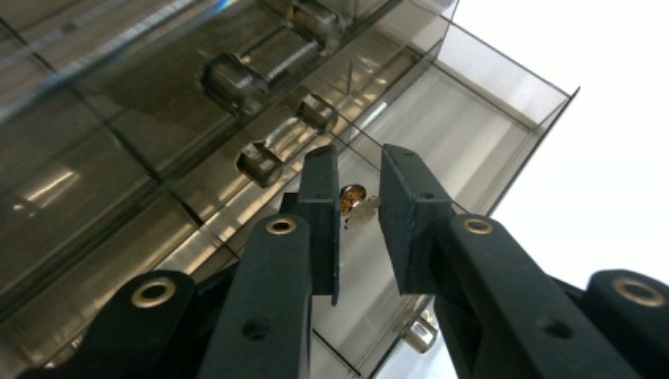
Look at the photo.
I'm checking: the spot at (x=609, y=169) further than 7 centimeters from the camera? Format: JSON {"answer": true}
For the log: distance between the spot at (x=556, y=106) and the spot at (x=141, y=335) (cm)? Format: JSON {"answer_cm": 21.5}
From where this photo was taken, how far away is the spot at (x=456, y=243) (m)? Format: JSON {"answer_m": 0.069}
